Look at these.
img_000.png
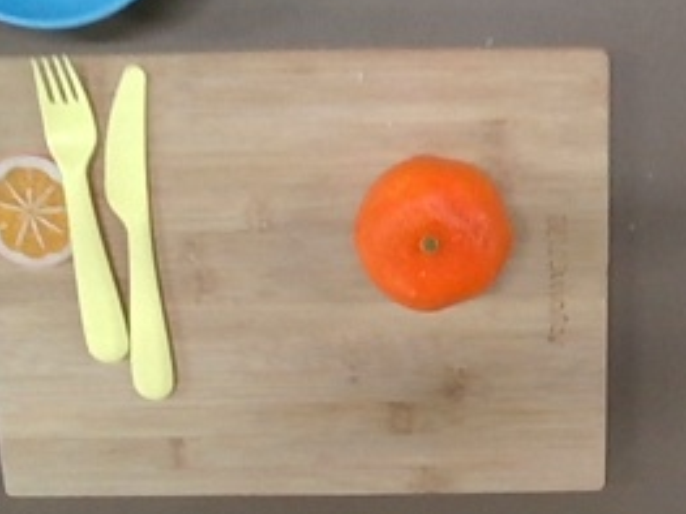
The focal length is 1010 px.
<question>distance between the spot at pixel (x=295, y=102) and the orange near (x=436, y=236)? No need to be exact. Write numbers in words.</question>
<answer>four inches</answer>
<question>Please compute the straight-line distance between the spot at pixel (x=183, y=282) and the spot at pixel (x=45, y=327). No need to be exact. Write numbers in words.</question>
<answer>three inches</answer>
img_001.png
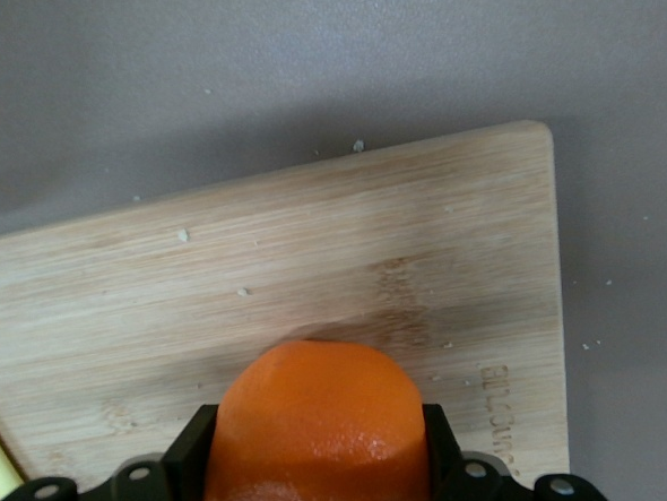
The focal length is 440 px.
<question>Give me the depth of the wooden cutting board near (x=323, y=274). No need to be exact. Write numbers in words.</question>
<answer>six inches</answer>
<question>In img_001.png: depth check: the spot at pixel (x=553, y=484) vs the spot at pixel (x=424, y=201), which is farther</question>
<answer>the spot at pixel (x=424, y=201)</answer>
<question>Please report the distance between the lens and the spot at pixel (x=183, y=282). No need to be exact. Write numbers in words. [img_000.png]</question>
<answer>twenty-two inches</answer>
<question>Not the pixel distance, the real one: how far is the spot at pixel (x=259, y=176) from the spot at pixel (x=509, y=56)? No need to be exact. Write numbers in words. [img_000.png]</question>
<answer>six inches</answer>
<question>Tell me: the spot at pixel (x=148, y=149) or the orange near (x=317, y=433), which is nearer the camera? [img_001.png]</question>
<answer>the orange near (x=317, y=433)</answer>
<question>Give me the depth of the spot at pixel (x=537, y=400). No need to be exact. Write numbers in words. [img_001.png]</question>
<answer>six inches</answer>
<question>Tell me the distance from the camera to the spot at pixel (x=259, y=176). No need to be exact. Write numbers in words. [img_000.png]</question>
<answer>twenty-one inches</answer>
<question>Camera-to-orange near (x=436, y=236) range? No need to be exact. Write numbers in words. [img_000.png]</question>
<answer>eighteen inches</answer>
